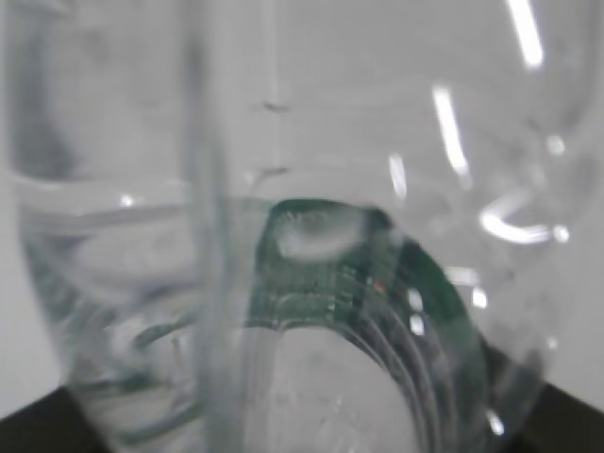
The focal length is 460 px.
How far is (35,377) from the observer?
0.337 m

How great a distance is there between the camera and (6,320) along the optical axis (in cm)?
30.3

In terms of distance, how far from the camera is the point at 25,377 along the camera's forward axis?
32.7cm

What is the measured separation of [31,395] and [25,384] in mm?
12

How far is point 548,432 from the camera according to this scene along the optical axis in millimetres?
62

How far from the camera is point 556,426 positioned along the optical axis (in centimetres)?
6.4

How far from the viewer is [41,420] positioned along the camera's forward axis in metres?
0.067

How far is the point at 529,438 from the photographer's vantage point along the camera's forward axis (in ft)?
0.201

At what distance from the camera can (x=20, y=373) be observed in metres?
0.319

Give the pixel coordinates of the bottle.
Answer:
[311,237]

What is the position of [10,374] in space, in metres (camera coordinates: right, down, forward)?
(-0.194, 0.109, 0.309)

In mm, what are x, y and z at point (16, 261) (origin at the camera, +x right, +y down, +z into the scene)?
(-191, 35, 310)

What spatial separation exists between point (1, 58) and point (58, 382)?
0.792 ft

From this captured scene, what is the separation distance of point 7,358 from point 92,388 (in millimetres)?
284
